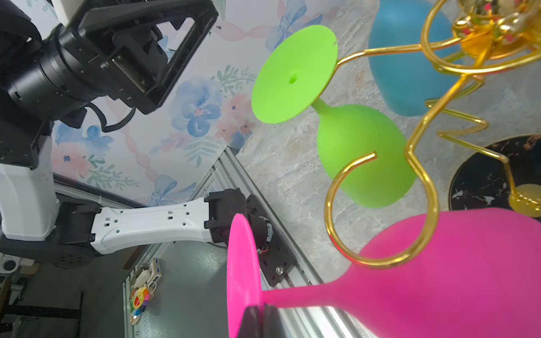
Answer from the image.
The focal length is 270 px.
The spot at pixel (522, 58) is at a depth of 4.9 in.
The spot at pixel (159, 148) is at a depth of 27.5 in.
The spot at pixel (27, 216) is at a depth of 14.3 in.
The spot at pixel (12, 98) is at a depth of 9.2 in.
The spot at pixel (243, 322) is at a depth of 3.3 in.
